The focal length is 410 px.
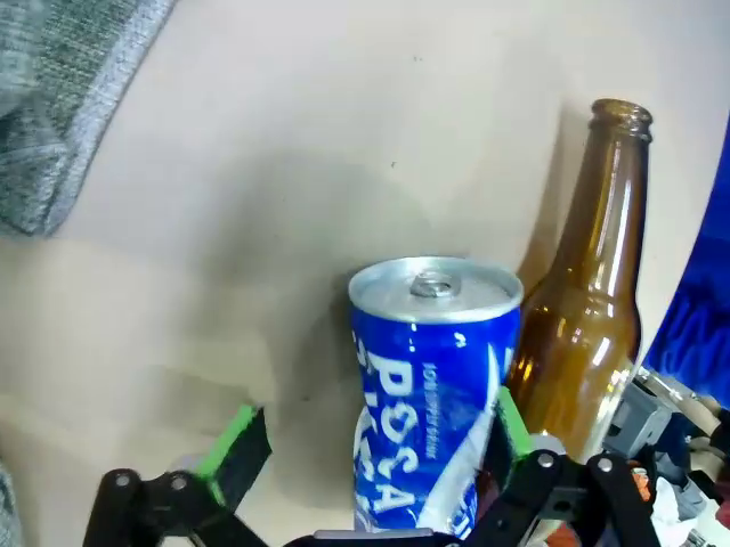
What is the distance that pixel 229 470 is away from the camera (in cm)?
10.6

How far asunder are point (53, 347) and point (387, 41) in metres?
0.153

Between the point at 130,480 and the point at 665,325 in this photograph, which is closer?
the point at 130,480

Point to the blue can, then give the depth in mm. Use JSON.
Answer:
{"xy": [431, 392], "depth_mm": 106}

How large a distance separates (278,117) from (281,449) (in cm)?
12.1

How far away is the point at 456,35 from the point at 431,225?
0.230 feet

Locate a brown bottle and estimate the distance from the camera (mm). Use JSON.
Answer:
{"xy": [582, 309], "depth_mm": 129}

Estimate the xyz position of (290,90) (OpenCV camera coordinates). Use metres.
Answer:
(-0.023, -0.059, 0.115)

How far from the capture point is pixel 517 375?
0.480ft

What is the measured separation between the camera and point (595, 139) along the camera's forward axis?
0.127 meters

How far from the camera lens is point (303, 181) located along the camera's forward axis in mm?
125

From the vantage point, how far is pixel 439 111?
132 millimetres

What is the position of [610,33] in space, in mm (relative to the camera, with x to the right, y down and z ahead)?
(116, -119, 145)

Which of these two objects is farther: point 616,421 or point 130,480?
point 616,421

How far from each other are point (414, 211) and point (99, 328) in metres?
0.114

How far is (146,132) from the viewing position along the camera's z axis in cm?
10.5

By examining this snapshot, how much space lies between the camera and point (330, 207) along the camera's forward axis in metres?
0.130

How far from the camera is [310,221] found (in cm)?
12.9

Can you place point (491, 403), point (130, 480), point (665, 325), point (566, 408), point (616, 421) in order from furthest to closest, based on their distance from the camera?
point (616, 421) → point (665, 325) → point (566, 408) → point (491, 403) → point (130, 480)
